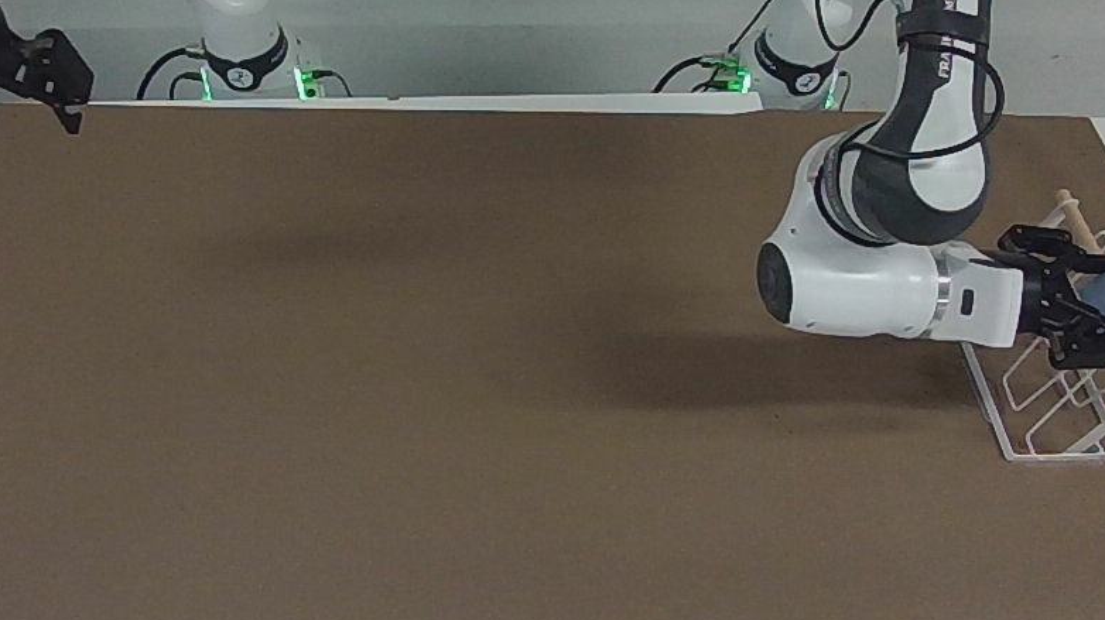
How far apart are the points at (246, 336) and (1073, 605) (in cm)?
91.5
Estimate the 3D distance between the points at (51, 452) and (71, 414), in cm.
4.5
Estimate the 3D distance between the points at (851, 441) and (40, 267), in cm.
97.7
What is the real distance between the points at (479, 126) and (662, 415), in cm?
49.6
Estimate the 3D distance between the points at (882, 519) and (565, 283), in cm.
43.6
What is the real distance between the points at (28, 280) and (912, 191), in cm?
97.9
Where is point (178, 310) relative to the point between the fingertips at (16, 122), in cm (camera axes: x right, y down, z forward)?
1.5, 16.8, 31.3
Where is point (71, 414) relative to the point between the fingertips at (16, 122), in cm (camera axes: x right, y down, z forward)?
-7.0, 28.0, 22.9
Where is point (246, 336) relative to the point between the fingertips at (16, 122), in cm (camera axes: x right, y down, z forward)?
10.2, 19.9, 29.4
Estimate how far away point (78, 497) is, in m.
0.901
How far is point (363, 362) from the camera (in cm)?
100.2
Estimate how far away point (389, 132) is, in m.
1.215
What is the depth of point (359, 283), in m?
1.068
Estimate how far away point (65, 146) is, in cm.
118.3
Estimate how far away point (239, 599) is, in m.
0.846
